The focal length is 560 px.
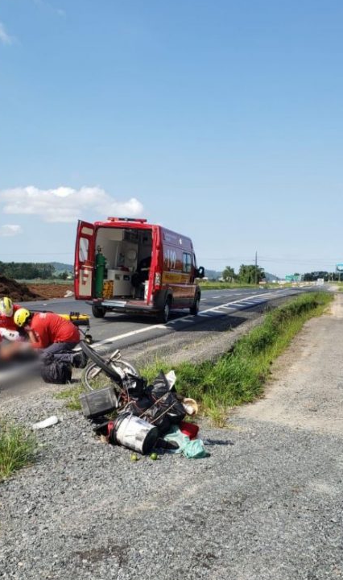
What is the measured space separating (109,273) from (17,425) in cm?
1135

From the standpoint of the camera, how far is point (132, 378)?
6016 millimetres

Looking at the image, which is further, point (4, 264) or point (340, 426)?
point (4, 264)

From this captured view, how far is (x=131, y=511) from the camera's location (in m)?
3.95

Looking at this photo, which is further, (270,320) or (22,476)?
(270,320)

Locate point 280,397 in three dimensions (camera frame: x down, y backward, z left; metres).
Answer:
(1.67, -8.67, -1.69)

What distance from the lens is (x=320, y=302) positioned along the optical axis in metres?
35.6

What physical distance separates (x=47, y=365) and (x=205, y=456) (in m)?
3.56

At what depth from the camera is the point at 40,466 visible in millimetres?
4735

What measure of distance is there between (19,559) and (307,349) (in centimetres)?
1212

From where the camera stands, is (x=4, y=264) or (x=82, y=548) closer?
(x=82, y=548)

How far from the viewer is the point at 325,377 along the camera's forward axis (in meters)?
10.6

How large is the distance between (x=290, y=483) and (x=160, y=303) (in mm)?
11306

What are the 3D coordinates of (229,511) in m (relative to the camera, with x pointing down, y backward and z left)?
(1.58, -4.01, -0.42)

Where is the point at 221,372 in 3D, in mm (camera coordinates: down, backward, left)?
(1307, -8861, -784)

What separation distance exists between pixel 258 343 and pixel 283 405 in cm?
537

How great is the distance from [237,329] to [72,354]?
8635 millimetres

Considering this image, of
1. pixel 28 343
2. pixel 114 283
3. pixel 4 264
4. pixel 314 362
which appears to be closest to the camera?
pixel 28 343

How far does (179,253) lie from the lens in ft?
58.8

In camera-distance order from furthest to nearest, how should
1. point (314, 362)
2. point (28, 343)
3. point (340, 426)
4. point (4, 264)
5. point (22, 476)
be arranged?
point (4, 264) > point (314, 362) > point (28, 343) > point (340, 426) > point (22, 476)

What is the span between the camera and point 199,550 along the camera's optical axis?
3.41 m

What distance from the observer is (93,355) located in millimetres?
6547

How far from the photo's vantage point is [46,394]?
7274mm
